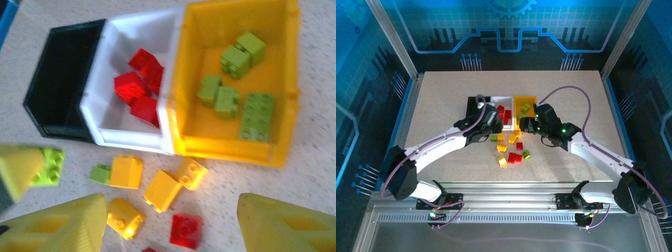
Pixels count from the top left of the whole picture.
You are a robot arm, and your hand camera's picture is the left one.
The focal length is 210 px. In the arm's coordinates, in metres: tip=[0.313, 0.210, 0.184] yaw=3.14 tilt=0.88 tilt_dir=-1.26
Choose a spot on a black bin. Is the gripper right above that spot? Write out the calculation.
Black bin: pixel (63, 90)
Where the gripper would land: (222, 204)
Error right in the image ≈ -0.255 m
Error up in the image ≈ 0.195 m
Image right, in the arm's axes = (cos(yaw), sin(yaw)) = (cos(3.14), sin(3.14)) = (-1.000, 0.002)
Image up, in the arm's axes = (-sin(yaw), cos(yaw)) = (-0.002, -1.000)
Move = error right × image right + error up × image up = -0.255 × (-1.000, 0.002) + 0.195 × (-0.002, -1.000) = (0.255, -0.196) m
New position = tip + move = (0.313, 0.210) + (0.255, -0.196) = (0.568, 0.014) m
Length of the move = √(0.255² + (-0.196)²) = 0.322 m
Lined up (within 0.02 m)? 0.322 ≥ 0.02, so no
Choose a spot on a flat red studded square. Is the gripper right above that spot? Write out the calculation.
Flat red studded square: pixel (183, 230)
Where the gripper would land: (222, 204)
Error right in the image ≈ -0.042 m
Error up in the image ≈ -0.027 m
Image right, in the arm's axes = (cos(yaw), sin(yaw)) = (cos(3.14), sin(3.14)) = (-1.000, 0.002)
Image up, in the arm's axes = (-sin(yaw), cos(yaw)) = (-0.002, -1.000)
Move = error right × image right + error up × image up = -0.042 × (-1.000, 0.002) + (-0.027) × (-0.002, -1.000) = (0.042, 0.027) m
New position = tip + move = (0.313, 0.210) + (0.042, 0.027) = (0.355, 0.237) m
Length of the move = √(0.042² + 0.027²) = 0.050 m
Lined up (within 0.02 m)? 0.050 ≥ 0.02, so no
